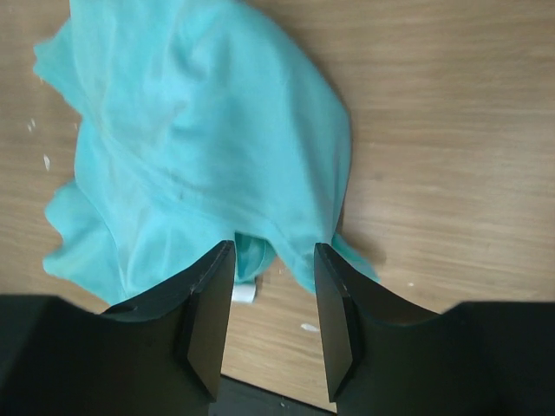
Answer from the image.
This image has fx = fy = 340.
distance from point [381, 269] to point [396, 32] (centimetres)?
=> Roughly 17.4 centimetres in a straight line.
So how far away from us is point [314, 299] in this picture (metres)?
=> Somewhere near 0.308 metres.
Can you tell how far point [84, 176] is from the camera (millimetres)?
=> The depth is 350 millimetres.
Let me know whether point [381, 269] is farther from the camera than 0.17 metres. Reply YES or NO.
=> YES.
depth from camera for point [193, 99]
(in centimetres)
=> Somewhere near 22.7 centimetres.
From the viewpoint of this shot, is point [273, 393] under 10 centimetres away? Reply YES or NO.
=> NO.
